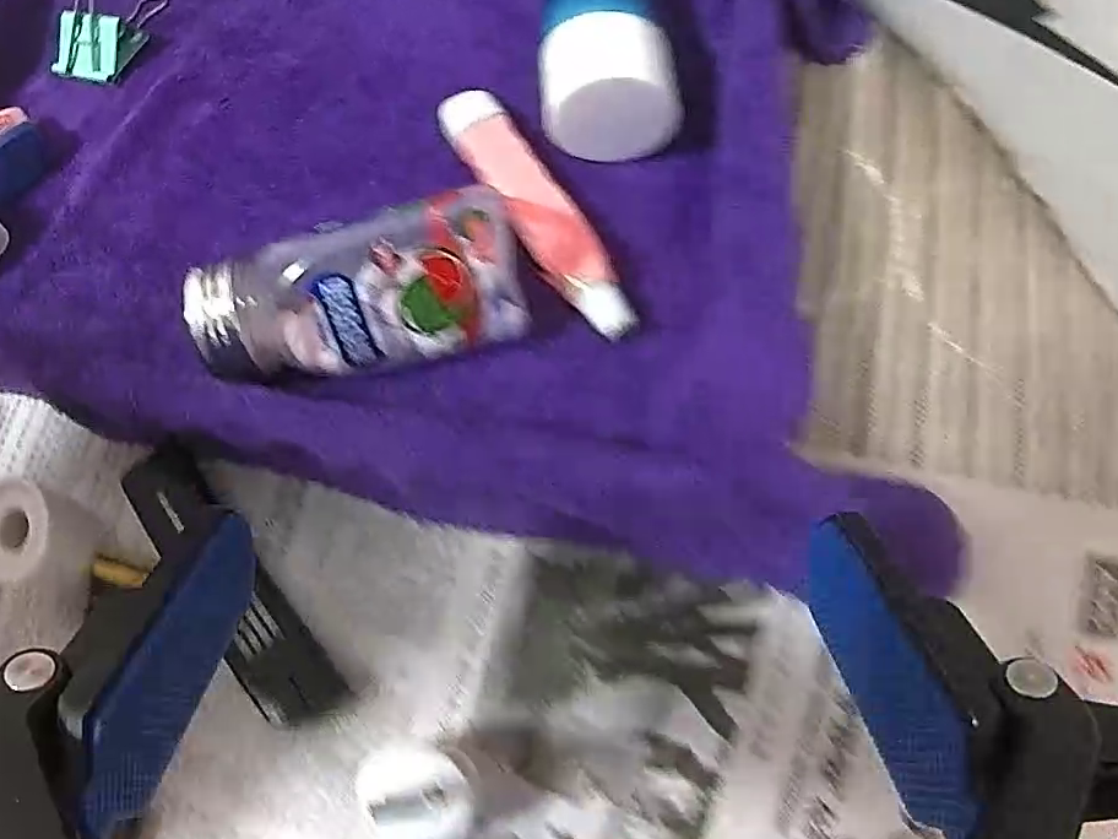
* **closer one (the black stick-shaped case at <291, 667>, the blue-and-white bottle at <604, 43>):** The black stick-shaped case
* **the purple towel at <369, 43> z distance from camera:** 251 millimeters
* **the candy bottle at <369, 303> span across:** 35 millimeters
* **the pink tube at <535, 203> range from camera:** 197 millimeters
* **the candy bottle at <369, 303> depth (from camera):** 169 millimeters
* **camera proximity the small white cap at <418, 797> vs the white tape roll at <14, 528>:** The small white cap
